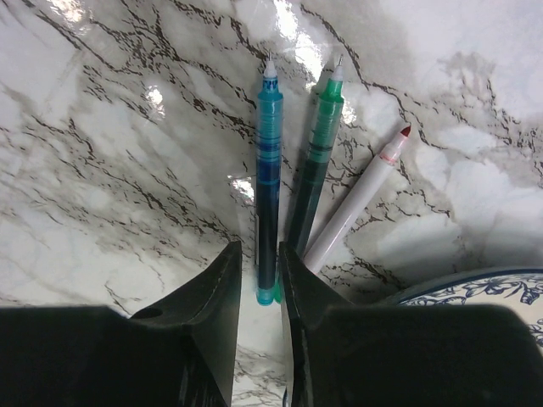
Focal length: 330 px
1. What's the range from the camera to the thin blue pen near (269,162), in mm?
about 125 millimetres
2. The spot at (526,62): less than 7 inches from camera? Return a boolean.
true
